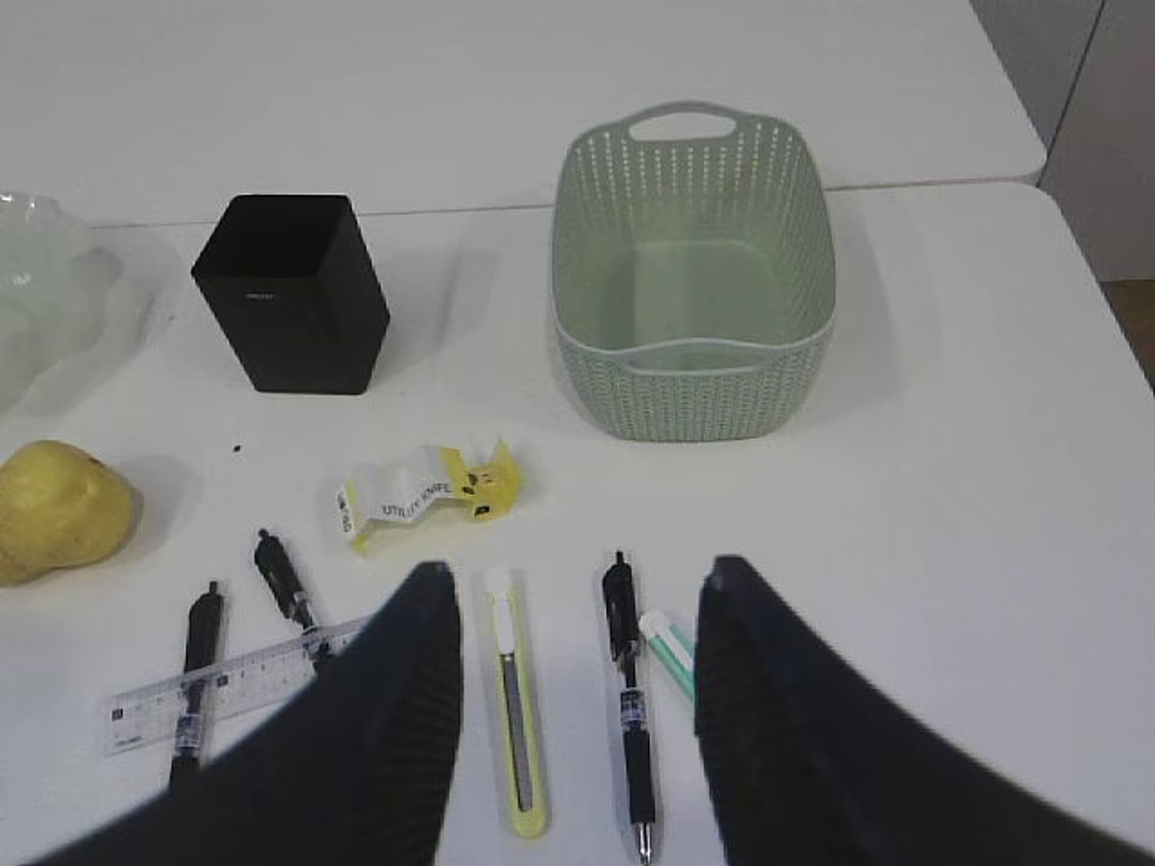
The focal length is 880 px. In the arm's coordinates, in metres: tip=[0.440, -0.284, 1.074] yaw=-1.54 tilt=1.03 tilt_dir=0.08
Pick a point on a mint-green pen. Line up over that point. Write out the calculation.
Mint-green pen: pixel (668, 641)
Where the gripper would land: below the image
Gap right in the image ≈ 0.024 m
Gap up in the image ≈ 0.094 m
Image right, in the arm's axes = (cos(yaw), sin(yaw)) = (cos(-1.54), sin(-1.54)) = (0.031, -1.000)
Image up, in the arm's axes = (-sin(yaw), cos(yaw)) = (1.000, 0.031)
Move = gap right × image right + gap up × image up = 0.024 × (0.031, -1.000) + 0.094 × (1.000, 0.031) = (0.095, -0.021) m
Goal = tip + move = (0.440, -0.284) + (0.095, -0.021) = (0.535, -0.305) m
Length of the move = √(0.095² + (-0.021)²) = 0.097 m
Lined up to begin with (within 0.02 m)? 0.097 ≥ 0.02, so no
